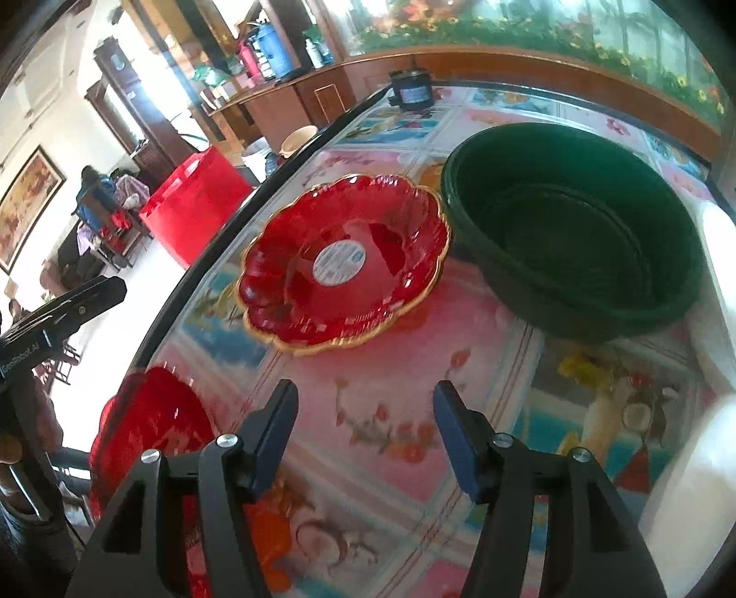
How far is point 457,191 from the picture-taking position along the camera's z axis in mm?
137

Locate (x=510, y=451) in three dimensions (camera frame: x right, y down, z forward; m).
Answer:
(0.043, 0.041, 0.068)

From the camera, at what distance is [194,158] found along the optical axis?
564 mm

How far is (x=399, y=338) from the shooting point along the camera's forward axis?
0.172 meters

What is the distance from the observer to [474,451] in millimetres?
70

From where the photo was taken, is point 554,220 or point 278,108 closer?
point 554,220

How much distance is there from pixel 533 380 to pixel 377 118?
0.392 meters

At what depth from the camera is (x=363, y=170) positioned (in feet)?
0.911

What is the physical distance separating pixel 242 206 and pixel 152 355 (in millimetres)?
206

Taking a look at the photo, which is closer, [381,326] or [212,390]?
[381,326]

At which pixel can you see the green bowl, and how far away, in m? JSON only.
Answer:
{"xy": [575, 226], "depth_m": 0.168}

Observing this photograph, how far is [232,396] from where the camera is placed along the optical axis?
18.7 centimetres

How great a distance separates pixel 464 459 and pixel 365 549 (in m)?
0.098

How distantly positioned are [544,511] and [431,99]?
473 millimetres

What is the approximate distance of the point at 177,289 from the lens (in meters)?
0.268

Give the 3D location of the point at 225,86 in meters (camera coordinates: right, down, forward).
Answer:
(-0.834, -1.341, 1.133)

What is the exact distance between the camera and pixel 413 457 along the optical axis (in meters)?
0.135

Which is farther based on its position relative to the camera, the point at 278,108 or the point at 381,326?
the point at 278,108
